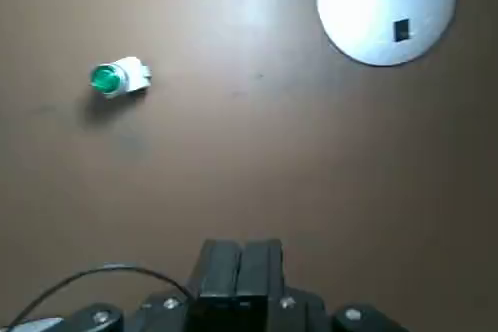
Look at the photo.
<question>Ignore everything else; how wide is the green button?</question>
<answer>I'd put it at 1.2 inches.</answer>
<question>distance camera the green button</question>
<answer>12.9 inches or so.</answer>
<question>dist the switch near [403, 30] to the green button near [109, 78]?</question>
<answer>Somewhere around 11.0 inches.</answer>
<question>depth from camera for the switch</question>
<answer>About 15.0 inches from the camera.</answer>
